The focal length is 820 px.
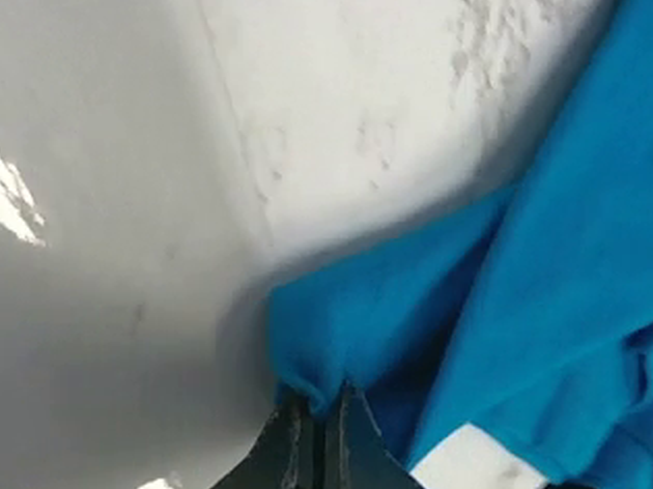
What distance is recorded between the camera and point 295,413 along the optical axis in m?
0.127

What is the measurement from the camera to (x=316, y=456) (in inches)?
4.34

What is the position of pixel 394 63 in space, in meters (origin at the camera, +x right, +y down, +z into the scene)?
(0.012, -0.031, 0.143)

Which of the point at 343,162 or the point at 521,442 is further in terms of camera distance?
the point at 521,442

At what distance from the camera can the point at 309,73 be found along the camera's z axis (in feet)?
0.430

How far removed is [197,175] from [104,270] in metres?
0.020

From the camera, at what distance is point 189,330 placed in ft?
0.420

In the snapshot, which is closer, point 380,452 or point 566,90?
point 380,452

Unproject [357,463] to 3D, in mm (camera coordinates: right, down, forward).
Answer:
(4, 29, 104)

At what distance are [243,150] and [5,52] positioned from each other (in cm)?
3.9

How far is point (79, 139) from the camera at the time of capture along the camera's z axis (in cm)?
10.7

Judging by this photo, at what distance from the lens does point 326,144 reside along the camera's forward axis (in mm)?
138

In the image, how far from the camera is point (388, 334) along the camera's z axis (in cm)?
15.3

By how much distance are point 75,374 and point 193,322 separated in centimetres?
2.0

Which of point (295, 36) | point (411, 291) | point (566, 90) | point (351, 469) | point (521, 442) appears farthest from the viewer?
point (521, 442)

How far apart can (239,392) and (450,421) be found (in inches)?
1.87

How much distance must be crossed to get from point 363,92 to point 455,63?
0.024m

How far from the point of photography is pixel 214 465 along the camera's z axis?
140 millimetres

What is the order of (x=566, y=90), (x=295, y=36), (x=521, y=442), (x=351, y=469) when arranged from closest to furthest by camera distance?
(x=351, y=469) < (x=295, y=36) < (x=566, y=90) < (x=521, y=442)

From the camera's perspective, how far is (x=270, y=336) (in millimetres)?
138

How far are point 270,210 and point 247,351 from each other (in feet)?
0.080

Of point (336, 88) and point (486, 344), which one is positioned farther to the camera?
point (486, 344)

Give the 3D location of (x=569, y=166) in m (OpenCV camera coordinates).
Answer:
(0.051, -0.016, 0.173)
